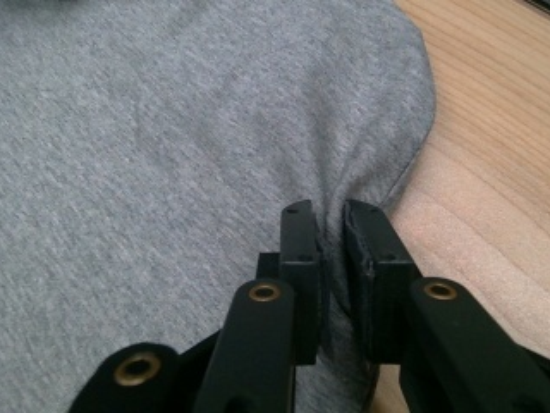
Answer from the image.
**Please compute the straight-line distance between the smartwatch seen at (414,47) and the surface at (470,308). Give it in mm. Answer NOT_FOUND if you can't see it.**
NOT_FOUND

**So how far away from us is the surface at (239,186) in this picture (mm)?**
Roughly 104 mm.

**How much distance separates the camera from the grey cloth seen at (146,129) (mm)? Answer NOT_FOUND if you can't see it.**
Roughly 126 mm.

